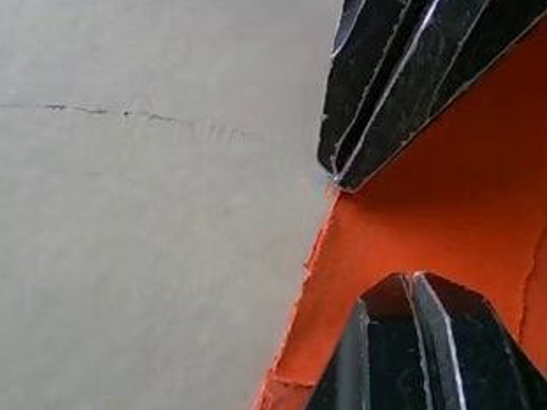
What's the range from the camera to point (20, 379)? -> 3.9 inches
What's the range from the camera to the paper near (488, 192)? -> 4.5 inches
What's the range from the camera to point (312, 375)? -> 3.9 inches
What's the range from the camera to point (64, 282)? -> 4.2 inches
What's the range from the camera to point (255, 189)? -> 4.5 inches
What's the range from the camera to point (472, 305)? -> 3.2 inches
